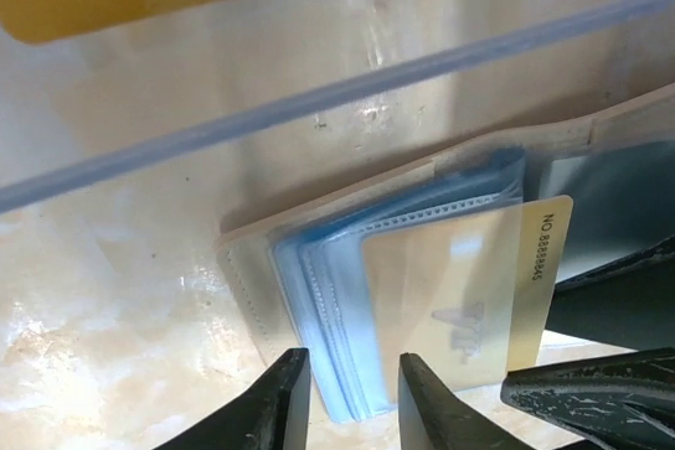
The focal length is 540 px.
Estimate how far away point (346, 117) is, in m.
0.12
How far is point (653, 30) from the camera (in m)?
0.13
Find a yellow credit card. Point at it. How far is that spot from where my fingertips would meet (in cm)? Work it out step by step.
Where the fingertips would meet: at (350, 367), depth ≈ 14.9 cm
Yellow credit card: at (463, 269), depth ≈ 14.7 cm
Ahead = object depth - fingertip depth = 14.7 - 14.9 = -0.2 cm
Right of the fingertips ≈ 3.1 cm
Down from the fingertips ≈ -2.7 cm
Straight-line distance = sqrt(ahead^2 + right^2 + down^2) = sqrt((-0.2)^2 + 3.1^2 + (-2.7)^2) = 4.1 cm
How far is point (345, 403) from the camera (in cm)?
18.7
